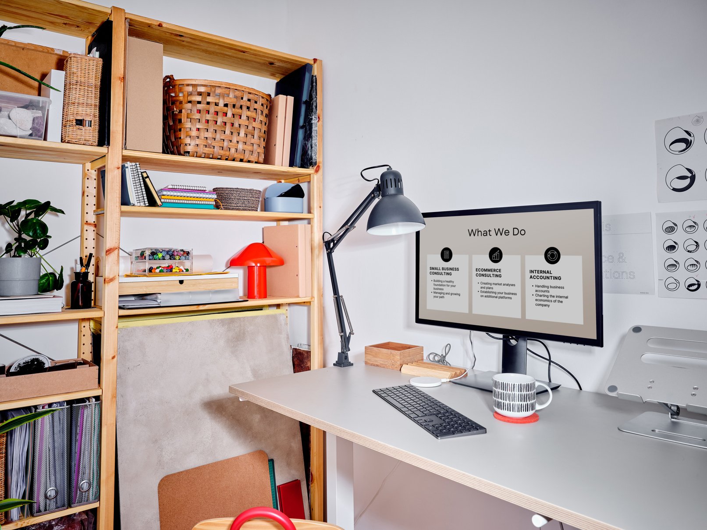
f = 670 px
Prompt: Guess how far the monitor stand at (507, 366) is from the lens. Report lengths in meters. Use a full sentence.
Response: From where the picture was taken, the monitor stand at (507, 366) is about 1.810 meters away.

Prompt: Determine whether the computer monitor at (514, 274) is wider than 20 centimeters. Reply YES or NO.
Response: YES

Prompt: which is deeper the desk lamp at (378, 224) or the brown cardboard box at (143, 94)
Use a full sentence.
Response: Between the desk lamp at (378, 224) and the brown cardboard box at (143, 94), the greater distance from the camera belongs to the brown cardboard box.

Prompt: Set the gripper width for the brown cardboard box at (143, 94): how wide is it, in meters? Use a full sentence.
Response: For the brown cardboard box at (143, 94), the width is 0.111 meters.

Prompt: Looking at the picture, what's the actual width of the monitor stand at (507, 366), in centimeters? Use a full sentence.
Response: The span of the monitor stand at (507, 366) from edge to edge is 20.6 centimeters.

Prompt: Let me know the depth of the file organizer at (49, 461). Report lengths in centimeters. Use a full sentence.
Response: Along the camera's viewing axis, the file organizer at (49, 461) is 191.6 centimeters out.

